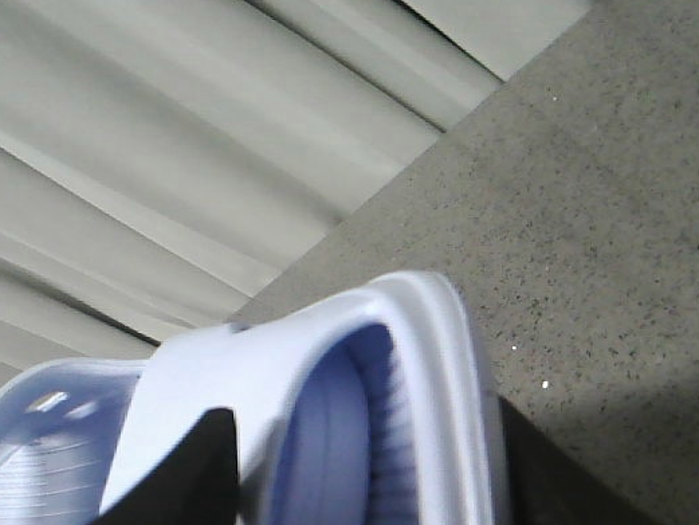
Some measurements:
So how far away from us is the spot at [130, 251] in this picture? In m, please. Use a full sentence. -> The depth of the spot at [130, 251] is 0.85 meters.
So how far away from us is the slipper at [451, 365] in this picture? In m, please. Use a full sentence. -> The depth of the slipper at [451, 365] is 0.11 meters.
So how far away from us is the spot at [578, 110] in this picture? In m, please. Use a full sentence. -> The depth of the spot at [578, 110] is 0.46 meters.
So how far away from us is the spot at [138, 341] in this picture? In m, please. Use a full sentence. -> The depth of the spot at [138, 341] is 1.08 meters.
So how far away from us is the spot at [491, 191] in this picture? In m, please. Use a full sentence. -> The depth of the spot at [491, 191] is 0.50 meters.
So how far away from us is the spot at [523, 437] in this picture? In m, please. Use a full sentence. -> The depth of the spot at [523, 437] is 0.10 meters.
